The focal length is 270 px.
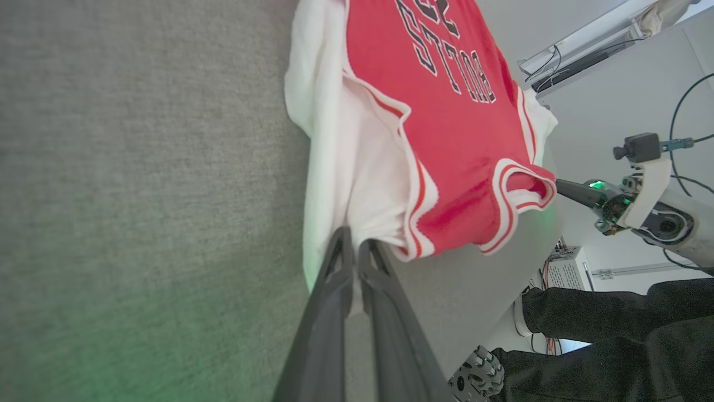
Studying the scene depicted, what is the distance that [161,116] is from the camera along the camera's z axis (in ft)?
0.31

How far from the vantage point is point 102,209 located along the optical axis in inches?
3.17

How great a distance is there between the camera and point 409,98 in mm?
170

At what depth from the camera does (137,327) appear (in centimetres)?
8.0

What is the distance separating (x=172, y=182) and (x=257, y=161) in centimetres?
3.1

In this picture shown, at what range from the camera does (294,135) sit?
0.12 m

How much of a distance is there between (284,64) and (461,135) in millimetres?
129

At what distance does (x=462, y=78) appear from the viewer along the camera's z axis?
23.1cm

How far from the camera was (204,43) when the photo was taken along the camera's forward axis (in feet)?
0.36

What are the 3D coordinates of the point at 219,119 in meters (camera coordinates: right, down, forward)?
(-0.053, -0.028, 0.107)

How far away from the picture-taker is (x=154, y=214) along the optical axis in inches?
3.47

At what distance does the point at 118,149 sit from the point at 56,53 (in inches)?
1.43

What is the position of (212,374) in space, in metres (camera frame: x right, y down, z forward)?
(-0.048, 0.062, 0.090)

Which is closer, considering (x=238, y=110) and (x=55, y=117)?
(x=55, y=117)

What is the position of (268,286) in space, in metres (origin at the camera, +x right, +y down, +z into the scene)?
(-0.034, 0.037, 0.106)

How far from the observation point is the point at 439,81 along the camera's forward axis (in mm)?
201

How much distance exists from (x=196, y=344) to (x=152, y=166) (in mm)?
61

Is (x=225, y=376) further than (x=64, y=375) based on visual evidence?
Yes

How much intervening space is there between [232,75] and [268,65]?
0.73 inches
